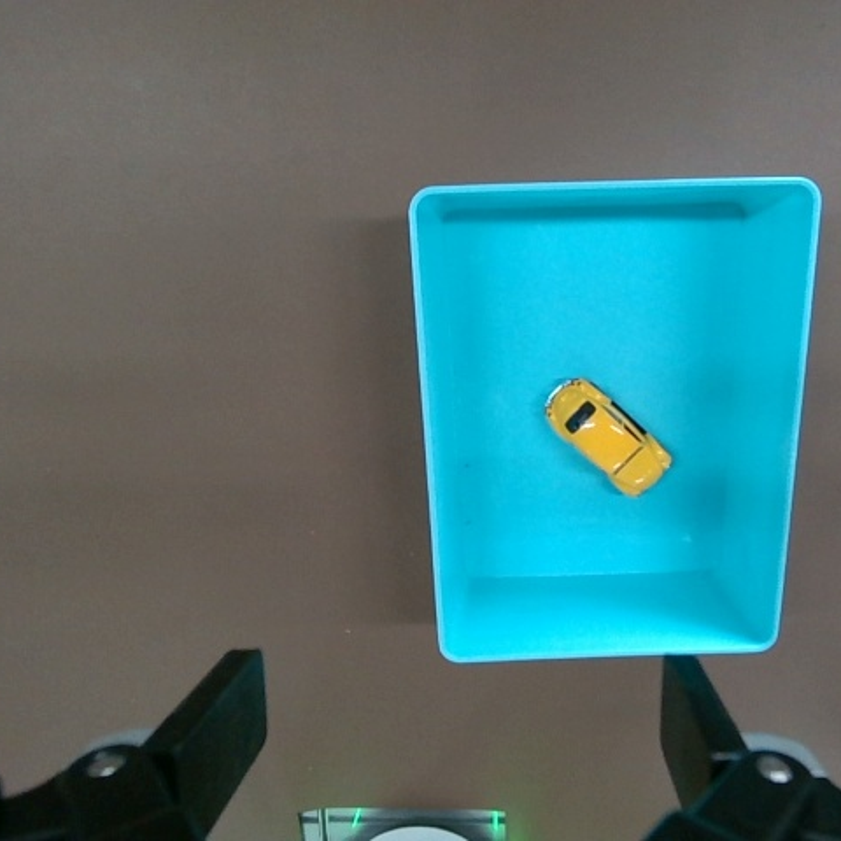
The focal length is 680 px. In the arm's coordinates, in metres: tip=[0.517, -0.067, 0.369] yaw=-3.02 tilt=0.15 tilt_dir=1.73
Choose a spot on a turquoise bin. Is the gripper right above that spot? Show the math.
Turquoise bin: pixel (659, 289)
Going straight down, the gripper lands at: (492, 373)
Gap right in the image ~ 0.125 m
Gap up in the image ~ 0.062 m
Image right, in the arm's axes = (cos(yaw), sin(yaw)) = (cos(-3.02), sin(-3.02)) = (-0.993, -0.121)
Image up, in the arm's axes = (-sin(yaw), cos(yaw)) = (0.121, -0.993)
Move = gap right * image right + gap up * image up = 0.125 * (-0.993, -0.121) + 0.062 * (0.121, -0.993) = (-0.117, -0.077) m
New position = tip + move = (0.517, -0.067) + (-0.117, -0.077) = (0.400, -0.144) m
Distance to move = sqrt((-0.117)**2 + (-0.077)**2) = 0.140 m
Lined up (within 0.02 m)? 0.140 >= 0.02, so no
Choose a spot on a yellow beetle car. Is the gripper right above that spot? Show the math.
Yellow beetle car: pixel (582, 412)
Going straight down, the gripper lands at: (492, 373)
Gap right in the image ~ 0.066 m
Gap up in the image ~ -0.024 m
Image right, in the arm's axes = (cos(yaw), sin(yaw)) = (cos(-3.02), sin(-3.02)) = (-0.993, -0.121)
Image up, in the arm's axes = (-sin(yaw), cos(yaw)) = (0.121, -0.993)
Move = gap right * image right + gap up * image up = 0.066 * (-0.993, -0.121) + (-0.024) * (0.121, -0.993) = (-0.068, 0.016) m
New position = tip + move = (0.517, -0.067) + (-0.068, 0.016) = (0.449, -0.051) m
Distance to move = sqrt((-0.068)**2 + 0.016**2) = 0.070 m
Lined up (within 0.02 m)? 0.070 >= 0.02, so no
